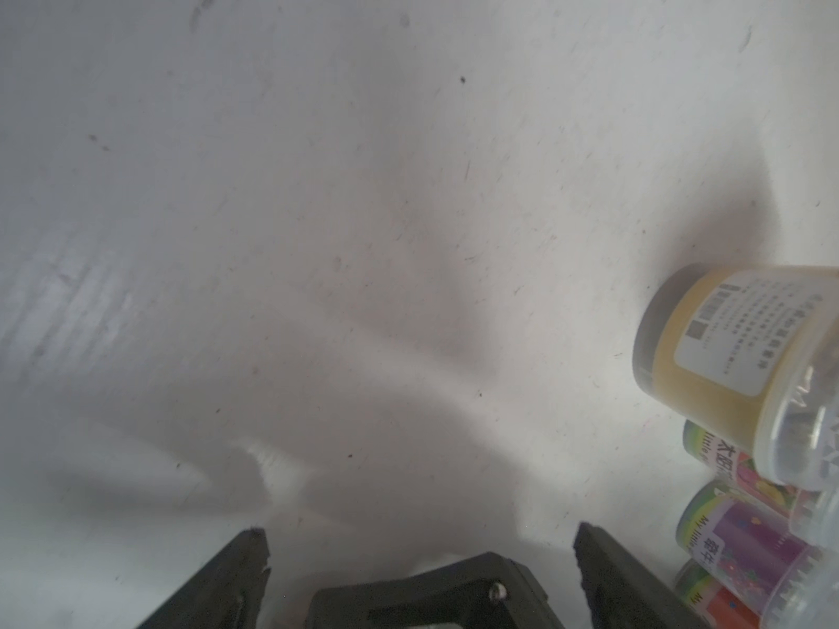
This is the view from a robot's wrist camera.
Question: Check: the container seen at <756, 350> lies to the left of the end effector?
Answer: nope

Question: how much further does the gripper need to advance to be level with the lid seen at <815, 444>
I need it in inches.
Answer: around 1.0 in

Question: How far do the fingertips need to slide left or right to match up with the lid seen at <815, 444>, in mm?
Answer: 135 mm right

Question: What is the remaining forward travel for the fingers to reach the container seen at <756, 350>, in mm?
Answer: around 45 mm

